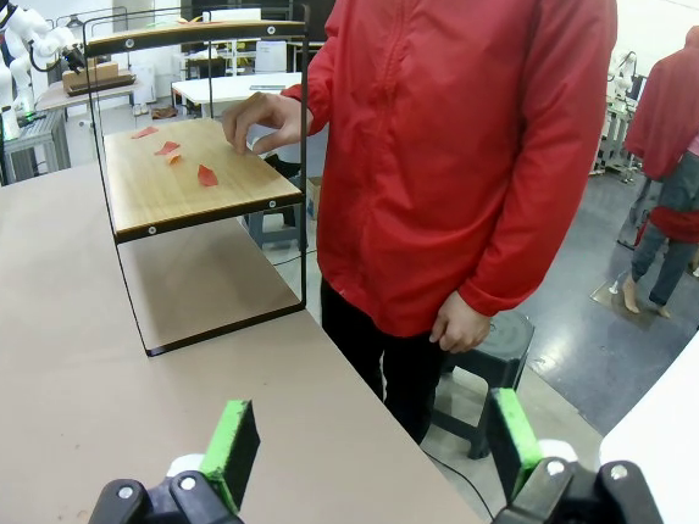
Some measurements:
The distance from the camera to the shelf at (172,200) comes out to 44.3 centimeters.
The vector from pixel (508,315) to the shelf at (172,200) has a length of 113.9 centimeters.
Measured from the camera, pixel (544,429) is 144.1 centimeters away.
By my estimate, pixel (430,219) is 54.0 centimeters from the camera.
